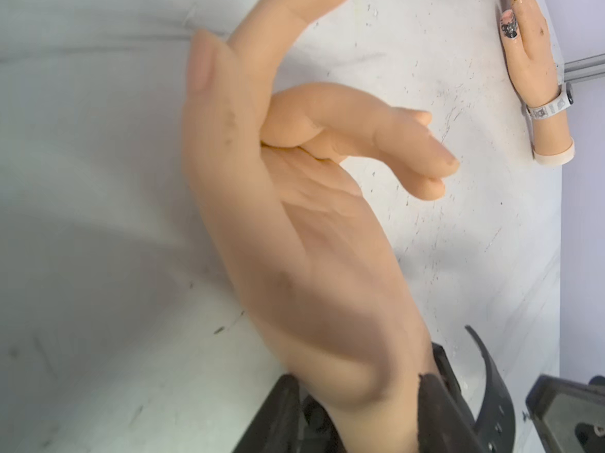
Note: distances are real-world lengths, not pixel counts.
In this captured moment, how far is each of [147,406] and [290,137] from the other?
9.0 cm

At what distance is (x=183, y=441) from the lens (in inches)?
4.99

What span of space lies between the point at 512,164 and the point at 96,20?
0.392 m

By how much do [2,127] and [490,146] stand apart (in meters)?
0.343

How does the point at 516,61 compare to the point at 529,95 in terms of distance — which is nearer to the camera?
the point at 516,61

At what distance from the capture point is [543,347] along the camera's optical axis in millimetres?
454

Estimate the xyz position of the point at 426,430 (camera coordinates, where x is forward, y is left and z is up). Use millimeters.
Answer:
(78, -29, -43)

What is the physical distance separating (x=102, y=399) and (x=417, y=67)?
0.734ft

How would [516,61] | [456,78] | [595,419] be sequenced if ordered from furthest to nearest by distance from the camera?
[516,61]
[456,78]
[595,419]

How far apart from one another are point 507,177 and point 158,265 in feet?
1.199

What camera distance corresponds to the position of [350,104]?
0.110 metres

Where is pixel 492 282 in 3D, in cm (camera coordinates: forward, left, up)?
(31.6, -18.6, -5.1)

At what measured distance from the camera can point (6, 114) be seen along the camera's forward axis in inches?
3.74

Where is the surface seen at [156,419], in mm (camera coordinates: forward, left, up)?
(121, 43, -55)

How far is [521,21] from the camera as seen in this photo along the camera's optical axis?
0.321 meters

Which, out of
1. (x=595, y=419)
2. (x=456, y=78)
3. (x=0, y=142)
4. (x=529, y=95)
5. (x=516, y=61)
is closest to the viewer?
(x=0, y=142)

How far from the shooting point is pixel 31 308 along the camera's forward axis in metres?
0.101

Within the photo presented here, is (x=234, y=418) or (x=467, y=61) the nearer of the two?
(x=234, y=418)

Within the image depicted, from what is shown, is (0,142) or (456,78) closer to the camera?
(0,142)

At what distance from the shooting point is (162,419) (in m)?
0.122

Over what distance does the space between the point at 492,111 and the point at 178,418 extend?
13.54 inches

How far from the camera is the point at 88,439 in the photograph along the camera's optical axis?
11.0 cm

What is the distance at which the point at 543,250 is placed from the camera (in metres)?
0.462
